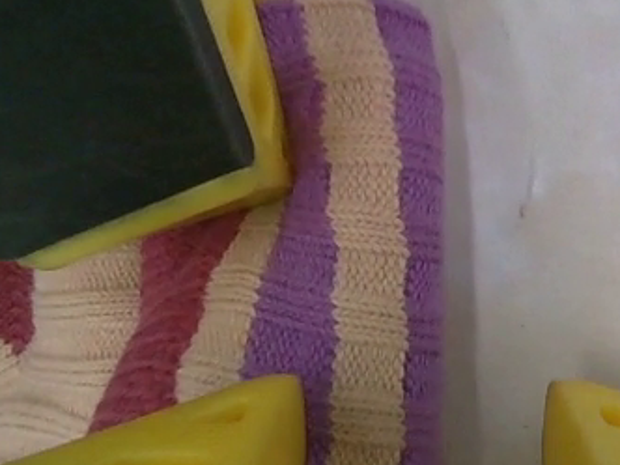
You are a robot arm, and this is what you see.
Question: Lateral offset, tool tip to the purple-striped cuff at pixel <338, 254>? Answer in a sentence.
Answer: Taken left-right from the claw, the purple-striped cuff at pixel <338, 254> is located 0.012 m left.

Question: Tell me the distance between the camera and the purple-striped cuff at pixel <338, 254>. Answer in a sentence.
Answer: The depth of the purple-striped cuff at pixel <338, 254> is 0.102 m.

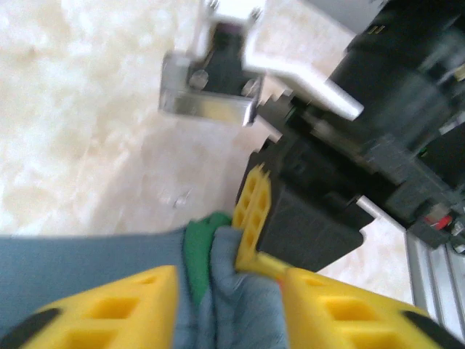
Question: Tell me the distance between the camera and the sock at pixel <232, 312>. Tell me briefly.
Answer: The depth of the sock at pixel <232, 312> is 0.150 m.

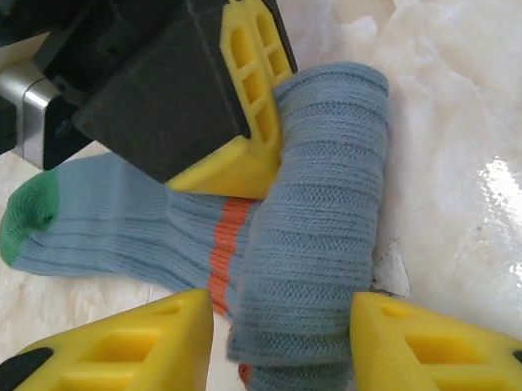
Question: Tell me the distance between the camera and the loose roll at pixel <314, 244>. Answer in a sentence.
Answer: The depth of the loose roll at pixel <314, 244> is 0.101 m.

